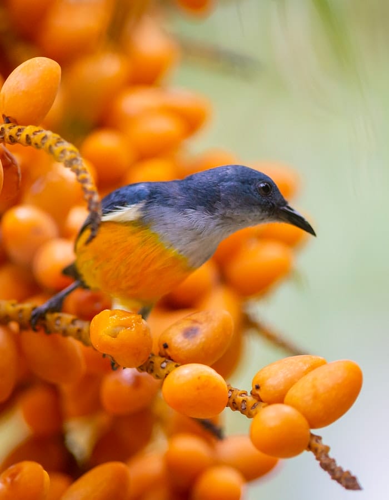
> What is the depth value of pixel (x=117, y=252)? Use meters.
Approximately 0.231 meters.
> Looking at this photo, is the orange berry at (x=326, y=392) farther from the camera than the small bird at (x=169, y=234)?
no
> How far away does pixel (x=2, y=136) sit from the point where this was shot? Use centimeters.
I'd say 20.6 centimeters.
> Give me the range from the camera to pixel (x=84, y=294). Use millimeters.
Close to 264 millimeters.
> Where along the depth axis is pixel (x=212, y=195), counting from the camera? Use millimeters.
Maybe 243 millimeters.
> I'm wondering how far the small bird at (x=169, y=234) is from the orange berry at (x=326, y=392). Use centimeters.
About 5.9 centimeters apart.
